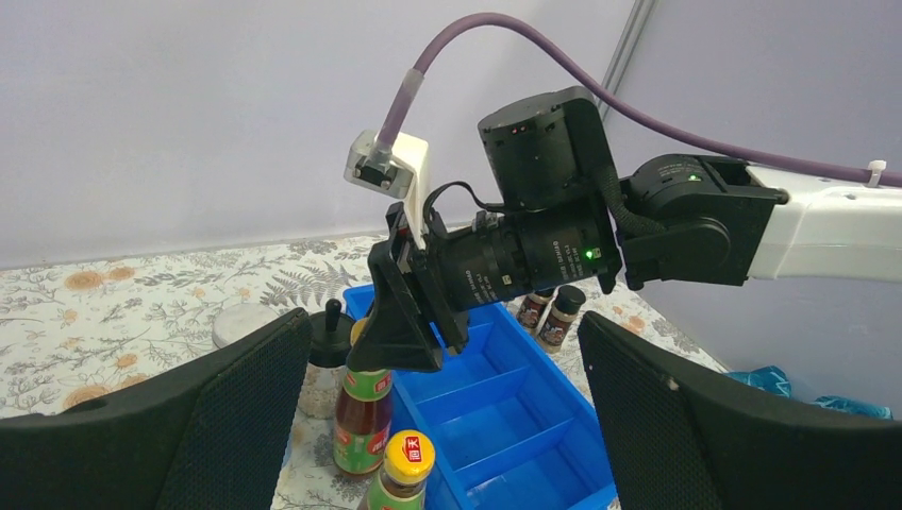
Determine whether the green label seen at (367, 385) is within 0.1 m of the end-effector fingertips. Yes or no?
no
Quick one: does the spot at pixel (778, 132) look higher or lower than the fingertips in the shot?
higher
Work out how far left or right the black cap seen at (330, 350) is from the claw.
left by 0.122 m
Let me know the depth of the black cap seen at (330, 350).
about 0.459 m
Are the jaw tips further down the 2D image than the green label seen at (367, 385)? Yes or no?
no
